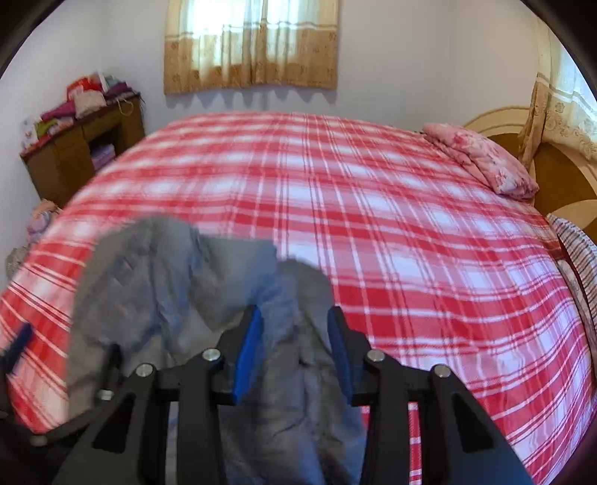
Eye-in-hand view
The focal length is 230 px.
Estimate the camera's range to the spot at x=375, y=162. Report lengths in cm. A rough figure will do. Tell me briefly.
I'd estimate 60cm.
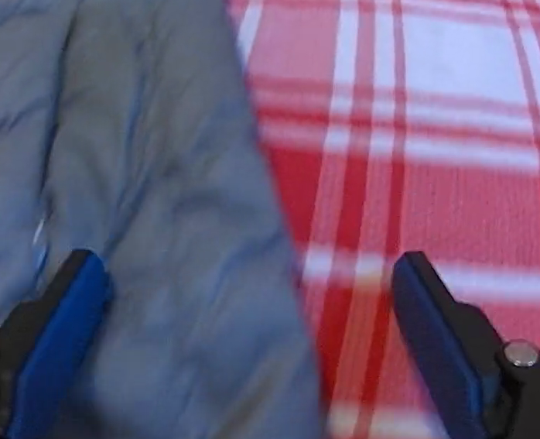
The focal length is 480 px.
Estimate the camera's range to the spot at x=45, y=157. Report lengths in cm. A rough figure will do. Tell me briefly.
I'd estimate 14cm.
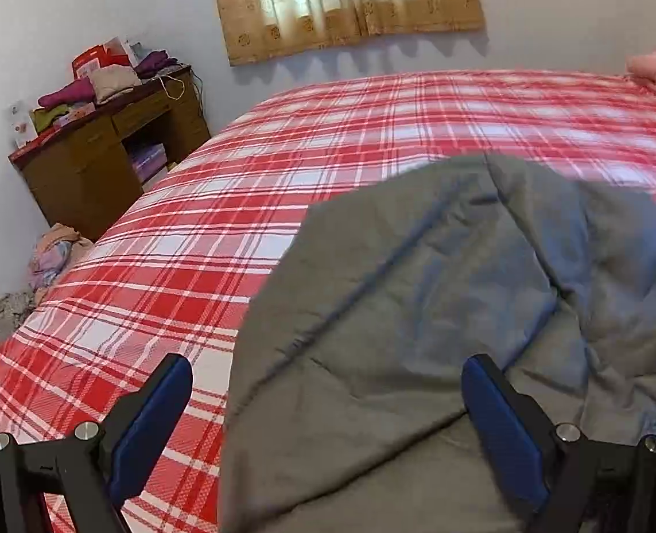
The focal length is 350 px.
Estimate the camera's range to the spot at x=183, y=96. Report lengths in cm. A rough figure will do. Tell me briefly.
I'd estimate 189cm.
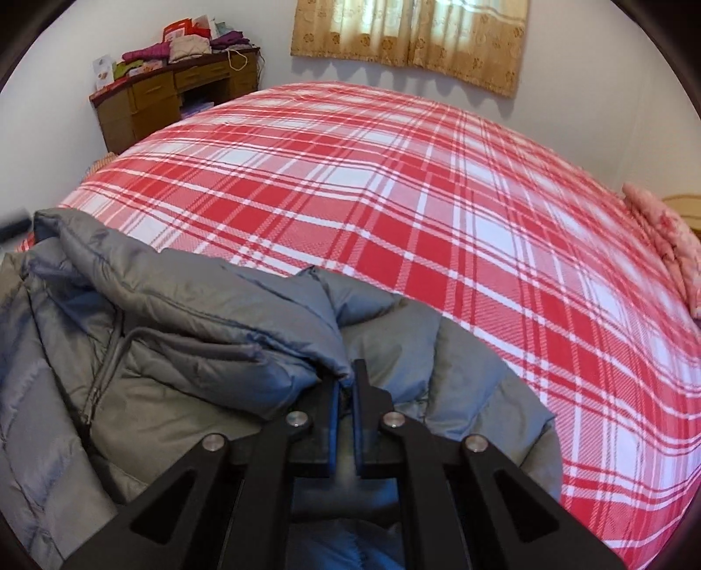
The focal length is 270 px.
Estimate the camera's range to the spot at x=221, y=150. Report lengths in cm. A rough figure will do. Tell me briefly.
I'd estimate 31cm.
